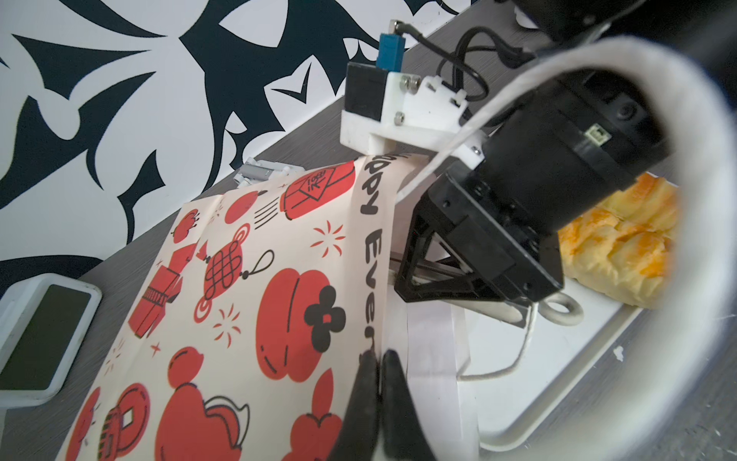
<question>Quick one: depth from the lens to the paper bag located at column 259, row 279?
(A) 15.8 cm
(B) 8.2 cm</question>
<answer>(A) 15.8 cm</answer>
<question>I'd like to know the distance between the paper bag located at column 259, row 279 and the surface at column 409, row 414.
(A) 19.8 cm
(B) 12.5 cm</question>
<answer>(B) 12.5 cm</answer>
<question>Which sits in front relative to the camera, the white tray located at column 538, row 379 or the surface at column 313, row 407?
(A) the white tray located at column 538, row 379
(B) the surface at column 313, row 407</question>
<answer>(B) the surface at column 313, row 407</answer>
